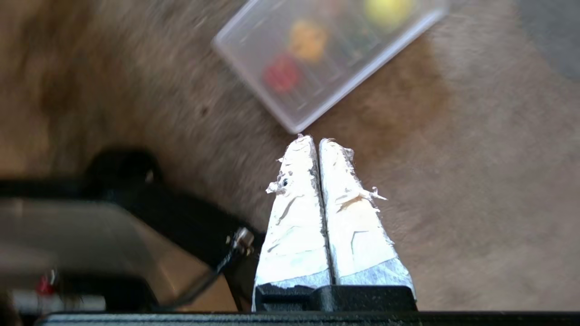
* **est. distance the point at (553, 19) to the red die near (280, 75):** 430 mm.
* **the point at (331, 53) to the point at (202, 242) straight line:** 320 mm.
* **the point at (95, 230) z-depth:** 328 mm.
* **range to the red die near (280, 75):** 448 mm.
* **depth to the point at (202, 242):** 363 mm.
